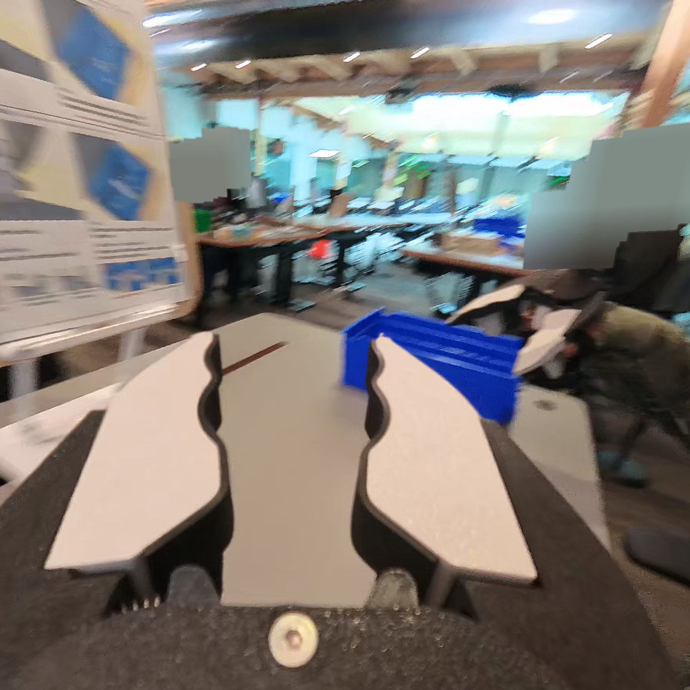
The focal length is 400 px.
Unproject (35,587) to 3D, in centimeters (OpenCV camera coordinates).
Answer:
(-4.5, 3.5, 5.0)

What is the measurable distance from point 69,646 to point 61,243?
44.4 cm

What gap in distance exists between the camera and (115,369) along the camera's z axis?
65.4 centimetres

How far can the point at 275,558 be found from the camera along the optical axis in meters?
0.359

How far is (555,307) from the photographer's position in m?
0.470

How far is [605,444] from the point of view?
7.015ft

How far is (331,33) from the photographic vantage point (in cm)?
431.2

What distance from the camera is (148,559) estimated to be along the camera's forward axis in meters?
0.057

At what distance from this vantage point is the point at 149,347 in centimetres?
244.4

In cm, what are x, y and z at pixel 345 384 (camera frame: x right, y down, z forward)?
(-0.7, 7.5, 72.8)

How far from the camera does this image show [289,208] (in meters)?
3.233

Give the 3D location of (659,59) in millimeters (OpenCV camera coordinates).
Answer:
(2178, -2009, 3245)

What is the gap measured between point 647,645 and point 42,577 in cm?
8.6

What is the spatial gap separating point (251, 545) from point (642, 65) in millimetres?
6860

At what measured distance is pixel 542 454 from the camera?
2.008 ft
